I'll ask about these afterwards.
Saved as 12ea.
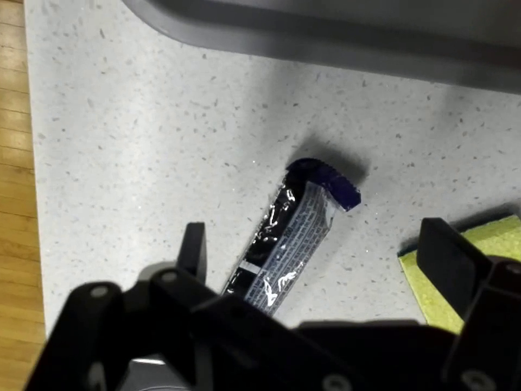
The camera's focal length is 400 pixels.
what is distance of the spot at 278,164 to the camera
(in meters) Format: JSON {"result_m": 0.235}
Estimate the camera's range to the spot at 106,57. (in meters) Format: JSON {"result_m": 0.206}
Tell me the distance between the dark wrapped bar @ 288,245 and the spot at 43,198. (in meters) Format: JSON {"result_m": 0.158}
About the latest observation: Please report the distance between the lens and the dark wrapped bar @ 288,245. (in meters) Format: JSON {"result_m": 0.238}
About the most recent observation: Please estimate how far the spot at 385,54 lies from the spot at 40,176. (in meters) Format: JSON {"result_m": 0.209}
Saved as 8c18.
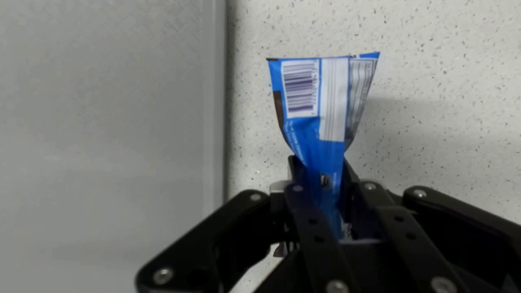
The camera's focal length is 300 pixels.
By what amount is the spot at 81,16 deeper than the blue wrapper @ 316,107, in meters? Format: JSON {"result_m": 0.095}
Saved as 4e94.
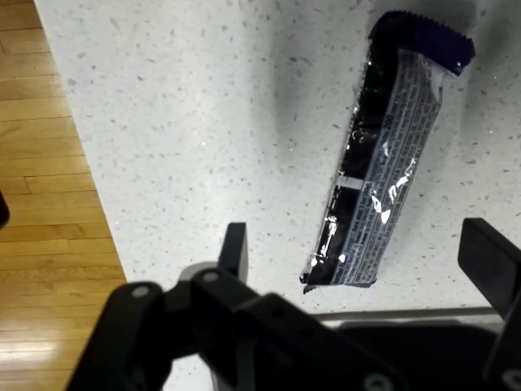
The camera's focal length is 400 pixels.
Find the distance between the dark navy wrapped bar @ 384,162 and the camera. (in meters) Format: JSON {"result_m": 0.191}
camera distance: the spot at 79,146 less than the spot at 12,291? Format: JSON {"result": true}
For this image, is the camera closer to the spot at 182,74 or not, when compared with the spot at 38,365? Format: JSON {"result": true}
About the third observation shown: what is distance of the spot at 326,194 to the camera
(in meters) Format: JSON {"result_m": 0.222}
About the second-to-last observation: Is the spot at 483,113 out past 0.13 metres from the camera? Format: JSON {"result": true}
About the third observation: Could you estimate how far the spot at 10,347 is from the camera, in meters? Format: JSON {"result_m": 1.681}
